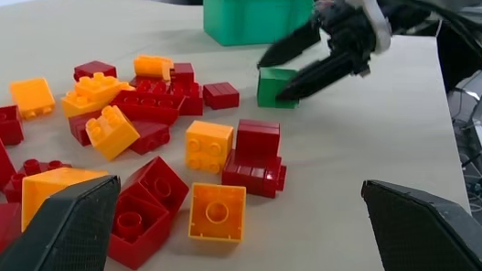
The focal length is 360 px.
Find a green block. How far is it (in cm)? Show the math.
Location: (274, 79)
Edges: (278, 68), (278, 107)
Span in pixels = 107 - 68 = 39 px
True span: about 3.8 cm
Distance from the camera = focal length * true span / span in pixels = 360 * 3.8 / 39 = 35.1 cm
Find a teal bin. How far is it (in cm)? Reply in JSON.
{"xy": [246, 11], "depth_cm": 50.3}
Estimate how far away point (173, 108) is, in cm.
32.1
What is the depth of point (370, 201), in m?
0.101
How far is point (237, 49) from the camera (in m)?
0.537
